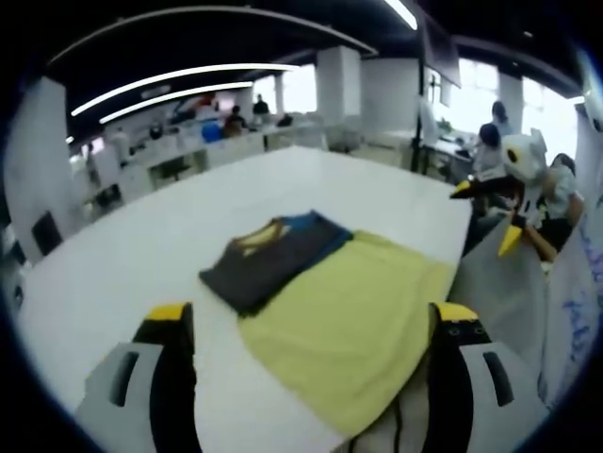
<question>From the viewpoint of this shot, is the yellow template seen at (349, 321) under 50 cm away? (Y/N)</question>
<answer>Y</answer>
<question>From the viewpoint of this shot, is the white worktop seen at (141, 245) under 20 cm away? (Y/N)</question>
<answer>N</answer>
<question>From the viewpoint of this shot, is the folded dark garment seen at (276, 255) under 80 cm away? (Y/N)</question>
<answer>Y</answer>
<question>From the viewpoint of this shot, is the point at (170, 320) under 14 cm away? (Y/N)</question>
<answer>Y</answer>
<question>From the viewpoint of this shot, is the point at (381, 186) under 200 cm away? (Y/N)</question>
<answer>Y</answer>
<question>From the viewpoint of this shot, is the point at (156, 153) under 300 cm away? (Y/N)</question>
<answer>Y</answer>
